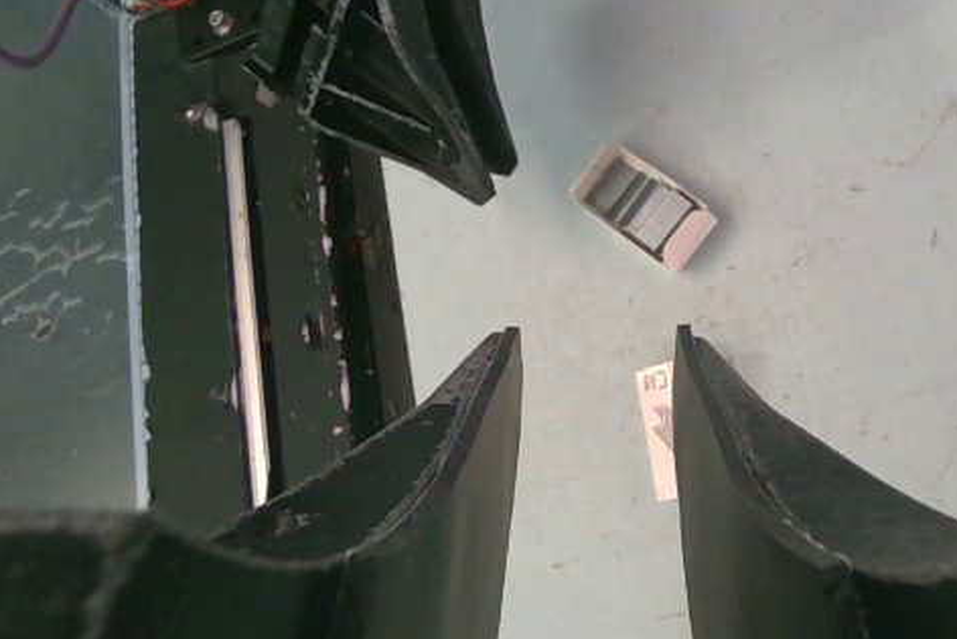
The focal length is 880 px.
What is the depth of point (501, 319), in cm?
41.0
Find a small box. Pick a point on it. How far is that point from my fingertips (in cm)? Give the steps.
Where the fingertips would meet: pixel (593, 353), depth ≈ 14.9 cm
Small box: pixel (651, 211), depth ≈ 39.9 cm
Ahead = object depth - fingertip depth = 39.9 - 14.9 = 25.0 cm
Right of the fingertips ≈ 2.4 cm
Down from the fingertips ≈ -3.6 cm
Straight-line distance = √(ahead² + right² + down²) = √(25.0² + 2.4² + (-3.6)²) = 25.4 cm
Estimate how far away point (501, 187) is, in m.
0.43
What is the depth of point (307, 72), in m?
0.33
